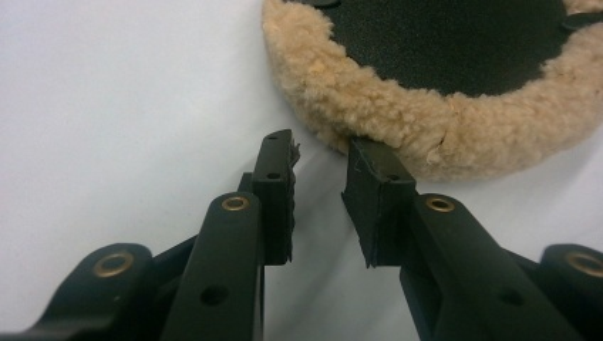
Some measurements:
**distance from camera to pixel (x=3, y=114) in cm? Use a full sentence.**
The distance from the camera to pixel (x=3, y=114) comes out to 13.1 centimeters.

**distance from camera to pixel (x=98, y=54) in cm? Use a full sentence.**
The distance from the camera to pixel (x=98, y=54) comes out to 14.5 centimeters.

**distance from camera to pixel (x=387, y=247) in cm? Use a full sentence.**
The distance from the camera to pixel (x=387, y=247) comes out to 8.3 centimeters.

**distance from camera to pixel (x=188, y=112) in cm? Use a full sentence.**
The distance from the camera to pixel (x=188, y=112) comes out to 13.3 centimeters.

